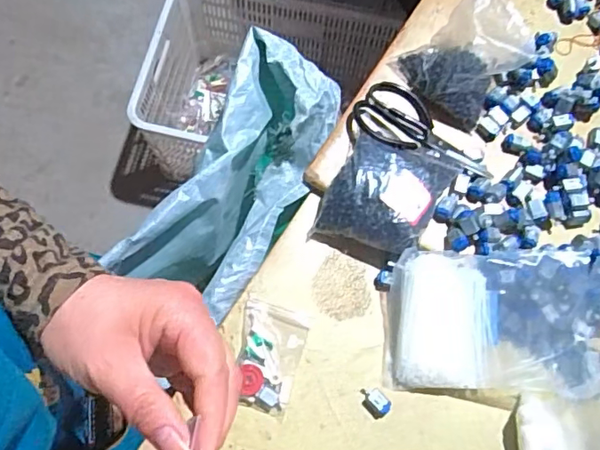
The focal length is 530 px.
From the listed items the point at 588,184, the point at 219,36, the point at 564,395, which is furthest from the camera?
the point at 219,36

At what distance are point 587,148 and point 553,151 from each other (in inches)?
2.28

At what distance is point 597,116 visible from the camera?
28.43 inches

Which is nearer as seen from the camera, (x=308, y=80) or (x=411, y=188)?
(x=411, y=188)

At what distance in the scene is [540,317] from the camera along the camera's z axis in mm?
598

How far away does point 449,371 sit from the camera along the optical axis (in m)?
0.599

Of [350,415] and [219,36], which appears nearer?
[350,415]

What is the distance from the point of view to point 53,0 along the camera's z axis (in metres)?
1.570

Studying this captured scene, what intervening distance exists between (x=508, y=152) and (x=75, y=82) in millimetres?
1259

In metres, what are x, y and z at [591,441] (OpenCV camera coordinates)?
(0.313, 0.232, 0.579)

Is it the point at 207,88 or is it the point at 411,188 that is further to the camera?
the point at 207,88

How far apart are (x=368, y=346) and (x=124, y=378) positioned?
39.8 centimetres

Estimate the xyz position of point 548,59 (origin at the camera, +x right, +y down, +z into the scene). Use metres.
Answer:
(0.335, -0.223, 0.713)

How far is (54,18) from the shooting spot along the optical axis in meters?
1.558

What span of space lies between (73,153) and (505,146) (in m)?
1.183

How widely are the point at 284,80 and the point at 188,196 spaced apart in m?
0.201

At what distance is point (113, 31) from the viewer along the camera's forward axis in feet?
5.009

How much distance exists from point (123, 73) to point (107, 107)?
107 millimetres

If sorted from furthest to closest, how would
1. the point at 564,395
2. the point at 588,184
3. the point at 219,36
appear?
1. the point at 219,36
2. the point at 588,184
3. the point at 564,395

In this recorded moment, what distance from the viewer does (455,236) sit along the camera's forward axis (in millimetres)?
634

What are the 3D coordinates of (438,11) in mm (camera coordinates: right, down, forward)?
(196, -302, 745)

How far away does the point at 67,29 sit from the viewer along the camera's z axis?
5.089ft

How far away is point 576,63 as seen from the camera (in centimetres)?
73.4
